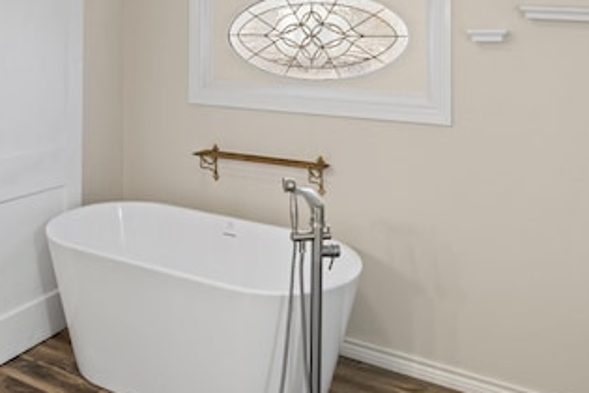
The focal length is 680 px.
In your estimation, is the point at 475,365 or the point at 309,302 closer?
the point at 309,302

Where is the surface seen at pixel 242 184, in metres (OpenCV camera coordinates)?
(-0.27, -0.06, 3.46)

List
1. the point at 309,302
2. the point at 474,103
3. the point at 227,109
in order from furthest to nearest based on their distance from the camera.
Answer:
the point at 227,109 > the point at 474,103 > the point at 309,302

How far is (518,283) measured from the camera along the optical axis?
9.52 ft

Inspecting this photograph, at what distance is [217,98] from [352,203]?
0.89 meters

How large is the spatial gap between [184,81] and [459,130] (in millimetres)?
1452

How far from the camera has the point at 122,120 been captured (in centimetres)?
373

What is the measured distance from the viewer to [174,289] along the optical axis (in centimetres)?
254

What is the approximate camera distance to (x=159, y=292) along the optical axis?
258 centimetres

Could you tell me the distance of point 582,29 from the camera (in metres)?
2.66

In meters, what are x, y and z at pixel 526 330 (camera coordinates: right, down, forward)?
(0.94, 0.55, 2.92)

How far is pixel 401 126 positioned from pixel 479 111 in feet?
1.11

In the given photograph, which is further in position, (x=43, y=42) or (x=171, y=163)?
(x=171, y=163)

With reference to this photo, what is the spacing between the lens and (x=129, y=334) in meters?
2.72

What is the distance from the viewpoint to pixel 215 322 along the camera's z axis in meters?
2.50

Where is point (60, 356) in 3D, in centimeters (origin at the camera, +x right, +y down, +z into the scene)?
(-112, 76, 317)

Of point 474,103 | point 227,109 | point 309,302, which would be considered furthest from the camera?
point 227,109

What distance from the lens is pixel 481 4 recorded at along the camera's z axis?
2.83m

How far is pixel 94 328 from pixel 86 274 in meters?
0.25

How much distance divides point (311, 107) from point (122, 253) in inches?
47.2

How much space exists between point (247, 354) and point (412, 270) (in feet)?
3.19

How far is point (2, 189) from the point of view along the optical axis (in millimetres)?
2926
